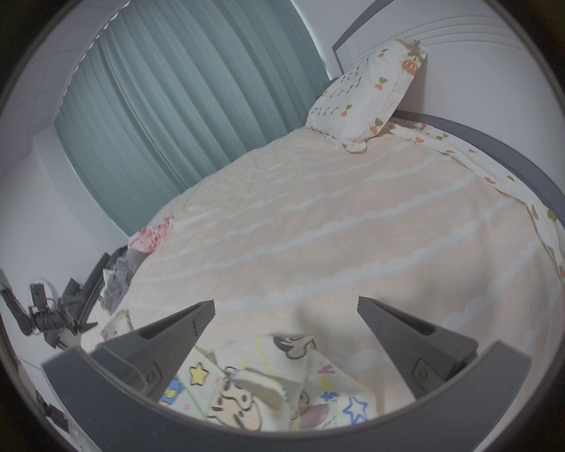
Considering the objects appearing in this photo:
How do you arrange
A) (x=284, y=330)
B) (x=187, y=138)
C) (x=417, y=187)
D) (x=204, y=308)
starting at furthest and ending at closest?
1. (x=187, y=138)
2. (x=417, y=187)
3. (x=284, y=330)
4. (x=204, y=308)

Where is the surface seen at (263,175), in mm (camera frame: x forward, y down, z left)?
(481, -165, 59)

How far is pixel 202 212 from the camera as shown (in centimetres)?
50.2

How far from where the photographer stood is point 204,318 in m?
0.076

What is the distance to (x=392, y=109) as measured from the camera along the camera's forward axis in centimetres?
27.9

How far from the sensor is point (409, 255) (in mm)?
125

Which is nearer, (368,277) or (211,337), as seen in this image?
(368,277)

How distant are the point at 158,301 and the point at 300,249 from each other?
323 millimetres

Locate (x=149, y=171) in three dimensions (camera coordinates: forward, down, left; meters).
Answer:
(1.276, -0.602, 1.453)

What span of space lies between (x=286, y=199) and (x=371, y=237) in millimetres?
182

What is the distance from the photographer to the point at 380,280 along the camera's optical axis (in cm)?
12.5

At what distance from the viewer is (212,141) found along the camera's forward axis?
3.942ft

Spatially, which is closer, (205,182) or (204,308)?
(204,308)

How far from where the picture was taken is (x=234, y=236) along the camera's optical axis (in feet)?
0.953

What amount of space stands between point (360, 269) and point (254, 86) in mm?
1450

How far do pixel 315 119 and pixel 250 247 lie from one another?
27.59 inches

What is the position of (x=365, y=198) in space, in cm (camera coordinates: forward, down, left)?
(20.7, -4.1, -12.4)

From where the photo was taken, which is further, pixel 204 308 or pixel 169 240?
pixel 169 240

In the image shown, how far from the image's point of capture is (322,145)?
45.7cm

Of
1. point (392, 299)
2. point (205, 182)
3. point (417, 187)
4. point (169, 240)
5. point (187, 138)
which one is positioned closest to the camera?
point (392, 299)

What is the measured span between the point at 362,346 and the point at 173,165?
1.820 meters

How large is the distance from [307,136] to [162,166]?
1.525m

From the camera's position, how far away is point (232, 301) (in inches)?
7.17
